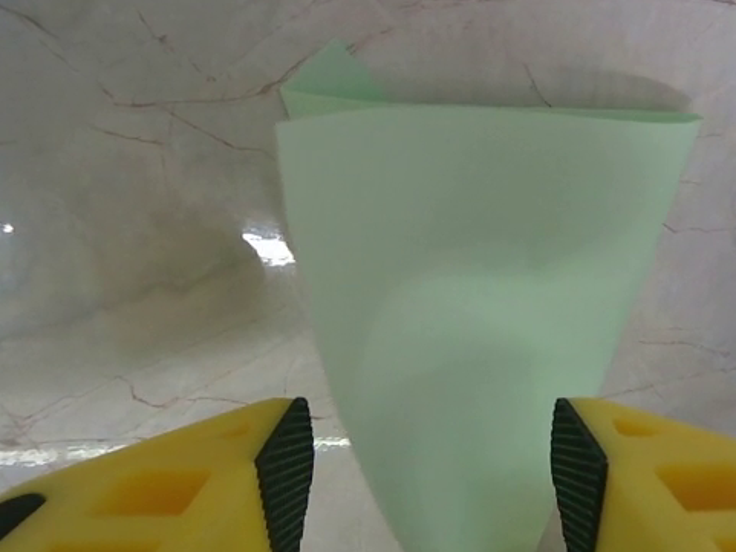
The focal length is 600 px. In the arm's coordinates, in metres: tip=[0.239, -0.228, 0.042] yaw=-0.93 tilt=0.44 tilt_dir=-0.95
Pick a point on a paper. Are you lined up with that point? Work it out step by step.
Paper: at (473, 243)
Spot straight below the gripper: (372, 332)
Error right in the image ≈ 0.019 m
Error up in the image ≈ 0.016 m
Image right, in the arm's axes = (cos(yaw), sin(yaw)) = (cos(-0.93), sin(-0.93)) = (0.598, -0.802)
Image up, in the arm's axes = (-sin(yaw), cos(yaw)) = (0.802, 0.598)
Move = error right · image right + error up · image up = 0.019 · (0.598, -0.802) + 0.016 · (0.802, 0.598) = (0.024, -0.006) m
Goal = tip + move = (0.239, -0.228) + (0.024, -0.006) = (0.263, -0.234) m
Distance to move = √(0.024² + (-0.006)²) = 0.025 m
Lined up (within 0.02 m)? 0.025 ≥ 0.02, so no
